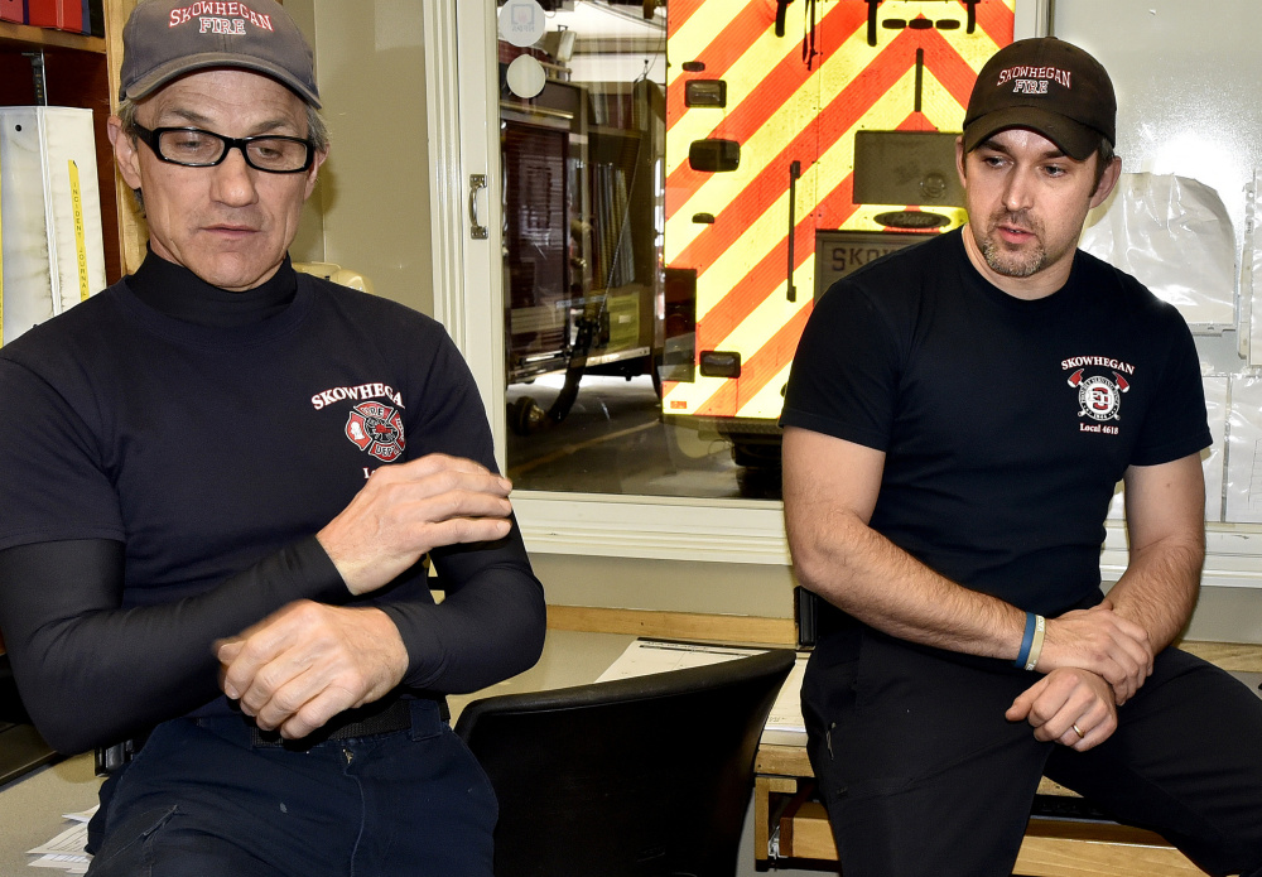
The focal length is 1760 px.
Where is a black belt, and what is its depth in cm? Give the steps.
Location: (258, 736)
Endpoints: (96, 756), (449, 711)
Apparent size = sqrt((449 - 96)^2 + (756 - 711)^2) = 356 px
True size: about 30.7 cm
Distance from the camera = focal length * true size / apparent size = 1760 * 30.7 / 356 = 151.8 cm
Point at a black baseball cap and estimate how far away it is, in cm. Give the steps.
Location: (1044, 96)
Endpoints: (973, 90), (1116, 102)
Apparent size = sqrt((1116 - 973)^2 + (102 - 90)^2) = 144 px
True size: about 14.7 cm
Distance from the camera = focal length * true size / apparent size = 1760 * 14.7 / 144 = 179.7 cm
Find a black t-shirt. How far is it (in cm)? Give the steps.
Location: (997, 409)
Endpoints: (800, 348), (1202, 447)
Apparent size = sqrt((1202 - 800)^2 + (447 - 348)^2) = 414 px
True size: about 42.5 cm
Distance from the camera = focal length * true size / apparent size = 1760 * 42.5 / 414 = 180.7 cm
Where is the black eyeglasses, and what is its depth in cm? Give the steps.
Location: (220, 147)
Endpoints: (136, 135), (314, 158)
Apparent size = sqrt((314 - 136)^2 + (158 - 135)^2) = 179 px
True size: about 15.8 cm
Distance from the camera = focal length * true size / apparent size = 1760 * 15.8 / 179 = 155.4 cm
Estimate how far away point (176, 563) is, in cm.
149.5
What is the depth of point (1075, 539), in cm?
182.6
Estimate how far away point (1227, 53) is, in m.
2.40
